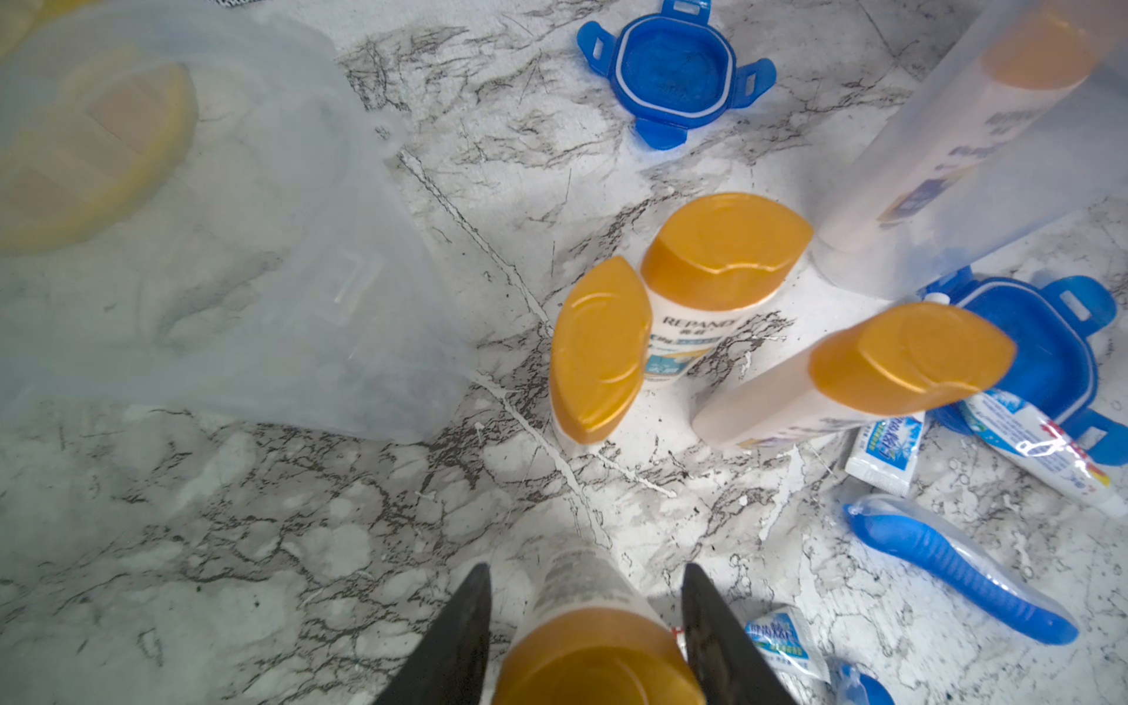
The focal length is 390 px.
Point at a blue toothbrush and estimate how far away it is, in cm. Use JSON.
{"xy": [895, 527], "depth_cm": 17.8}
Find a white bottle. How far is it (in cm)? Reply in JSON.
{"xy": [922, 356], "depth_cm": 9.1}
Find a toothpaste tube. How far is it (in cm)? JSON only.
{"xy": [1016, 429], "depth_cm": 19.4}
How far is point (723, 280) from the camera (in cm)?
9.8
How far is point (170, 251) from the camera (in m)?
0.200
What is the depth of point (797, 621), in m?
0.174
